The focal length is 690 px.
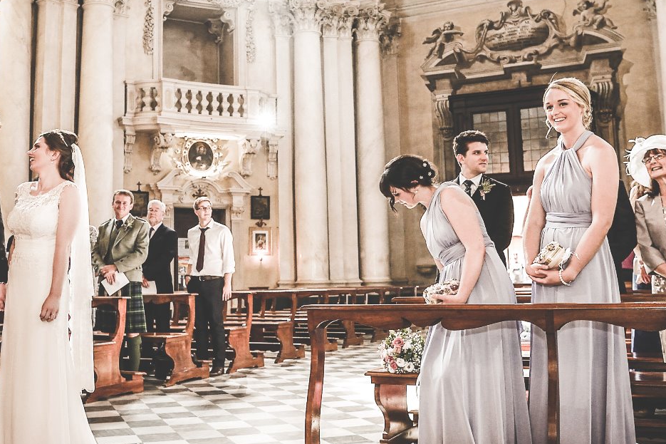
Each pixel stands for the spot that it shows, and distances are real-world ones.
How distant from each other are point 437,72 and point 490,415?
1243 cm

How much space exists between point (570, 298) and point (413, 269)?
1199 cm

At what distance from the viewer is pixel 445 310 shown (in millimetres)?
3154

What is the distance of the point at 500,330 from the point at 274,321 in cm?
654

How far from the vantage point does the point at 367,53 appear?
14924 millimetres

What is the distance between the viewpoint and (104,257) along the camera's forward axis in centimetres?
705

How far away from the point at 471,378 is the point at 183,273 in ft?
35.4

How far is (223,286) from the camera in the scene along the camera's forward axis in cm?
809

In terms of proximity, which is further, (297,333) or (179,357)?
(297,333)

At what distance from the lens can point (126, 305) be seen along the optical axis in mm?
6900

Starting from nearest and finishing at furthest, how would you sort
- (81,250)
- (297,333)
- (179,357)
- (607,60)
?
(81,250), (179,357), (297,333), (607,60)

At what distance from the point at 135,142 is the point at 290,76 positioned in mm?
3607

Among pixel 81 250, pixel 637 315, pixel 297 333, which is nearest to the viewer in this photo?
pixel 637 315

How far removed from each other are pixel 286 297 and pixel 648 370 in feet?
24.2

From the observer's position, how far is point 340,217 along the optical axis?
1453cm

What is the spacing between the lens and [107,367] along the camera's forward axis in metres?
6.44

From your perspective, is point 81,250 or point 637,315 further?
point 81,250

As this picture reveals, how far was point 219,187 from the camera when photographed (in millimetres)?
13992

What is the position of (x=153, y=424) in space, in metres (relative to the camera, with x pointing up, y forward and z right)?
(-1.55, 5.30, -1.38)

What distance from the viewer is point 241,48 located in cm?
1432

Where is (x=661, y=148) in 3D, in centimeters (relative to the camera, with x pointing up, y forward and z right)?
(45, 435, 202)

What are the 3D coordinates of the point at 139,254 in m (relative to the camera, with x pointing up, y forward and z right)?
(-0.33, 7.00, -1.98)
